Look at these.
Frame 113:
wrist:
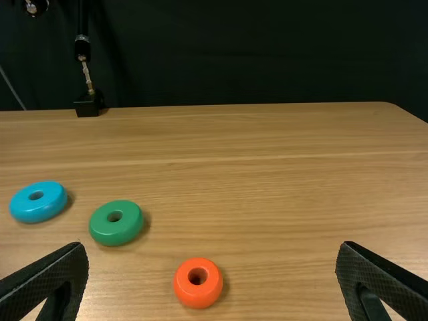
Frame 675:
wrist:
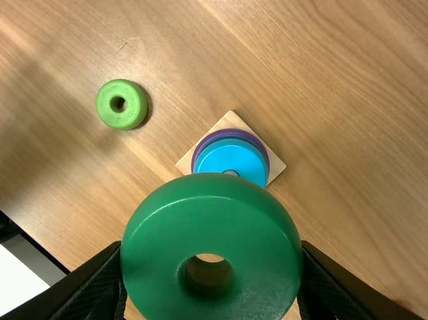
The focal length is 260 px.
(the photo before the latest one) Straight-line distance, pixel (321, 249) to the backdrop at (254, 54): 50.5 cm.
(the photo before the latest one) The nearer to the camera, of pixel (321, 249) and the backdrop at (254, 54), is pixel (321, 249).
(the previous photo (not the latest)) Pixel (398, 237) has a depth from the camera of 28.3 cm.
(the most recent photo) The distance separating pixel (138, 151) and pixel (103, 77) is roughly 9.0 cm.
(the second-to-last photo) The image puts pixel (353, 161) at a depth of 40.9 cm.
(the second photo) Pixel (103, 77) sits 28.4 cm from the camera.
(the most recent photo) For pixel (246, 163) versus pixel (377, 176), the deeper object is pixel (377, 176).
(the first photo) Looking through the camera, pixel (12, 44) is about 60.1 cm away.
